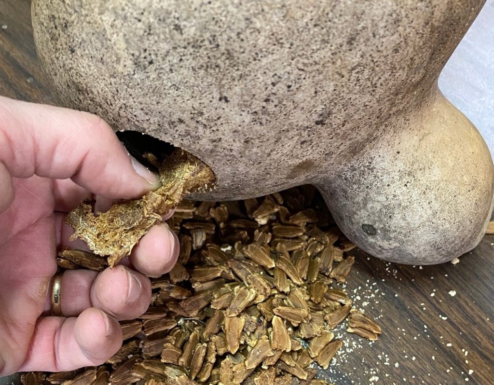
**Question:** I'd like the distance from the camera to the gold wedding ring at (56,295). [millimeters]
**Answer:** The gold wedding ring at (56,295) sits 274 mm from the camera.

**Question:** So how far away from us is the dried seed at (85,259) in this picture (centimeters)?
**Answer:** Measured from the camera, the dried seed at (85,259) is 27.5 cm away.

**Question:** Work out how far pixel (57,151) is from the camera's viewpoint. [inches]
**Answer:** Along the camera's viewing axis, pixel (57,151) is 9.1 in out.

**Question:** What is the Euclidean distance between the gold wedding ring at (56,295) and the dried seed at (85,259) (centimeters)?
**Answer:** The estimated distance from the dried seed at (85,259) to the gold wedding ring at (56,295) is 1.6 cm.

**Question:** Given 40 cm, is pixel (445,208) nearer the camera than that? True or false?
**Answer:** True

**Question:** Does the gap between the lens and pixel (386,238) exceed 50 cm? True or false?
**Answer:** False

